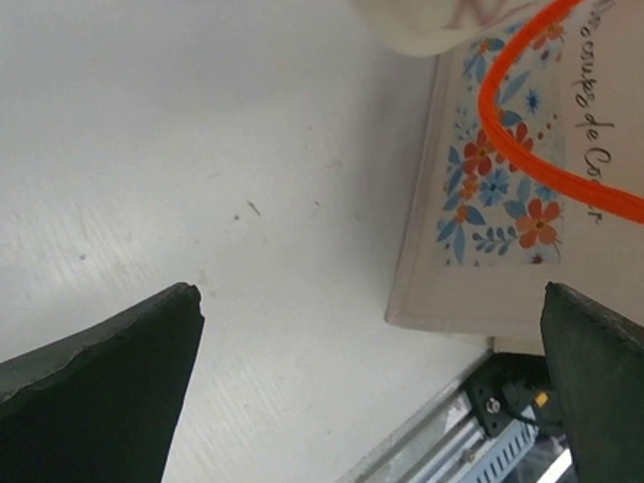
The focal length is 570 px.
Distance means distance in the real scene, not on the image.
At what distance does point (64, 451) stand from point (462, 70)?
0.508 metres

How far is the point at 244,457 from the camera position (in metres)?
0.430

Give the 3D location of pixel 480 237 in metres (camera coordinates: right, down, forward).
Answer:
(0.131, -0.003, 0.465)

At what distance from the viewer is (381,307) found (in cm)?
50.3

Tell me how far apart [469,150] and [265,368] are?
0.845ft

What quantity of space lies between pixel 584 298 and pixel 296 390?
35.5 centimetres

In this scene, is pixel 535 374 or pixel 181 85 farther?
pixel 535 374

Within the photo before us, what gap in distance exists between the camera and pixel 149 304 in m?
0.132

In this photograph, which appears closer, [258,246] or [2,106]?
[2,106]

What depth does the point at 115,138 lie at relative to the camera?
1.290ft

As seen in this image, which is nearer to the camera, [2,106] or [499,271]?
[2,106]

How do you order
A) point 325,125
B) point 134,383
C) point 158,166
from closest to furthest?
1. point 134,383
2. point 158,166
3. point 325,125

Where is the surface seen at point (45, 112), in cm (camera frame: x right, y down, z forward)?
(-17.3, -8.2, 37.2)

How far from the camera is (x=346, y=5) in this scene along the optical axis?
0.498m

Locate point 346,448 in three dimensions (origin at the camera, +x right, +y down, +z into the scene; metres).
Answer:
(0.021, 0.171, 0.477)

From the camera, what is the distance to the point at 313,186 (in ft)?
1.549

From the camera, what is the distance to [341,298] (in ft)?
1.577

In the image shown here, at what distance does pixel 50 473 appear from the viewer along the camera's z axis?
89 millimetres

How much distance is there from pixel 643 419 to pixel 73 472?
90 mm

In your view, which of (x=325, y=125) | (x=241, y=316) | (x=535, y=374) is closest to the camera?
(x=241, y=316)

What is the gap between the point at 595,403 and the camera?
0.346 ft

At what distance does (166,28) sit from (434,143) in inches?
10.05

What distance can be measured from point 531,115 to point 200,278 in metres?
0.285
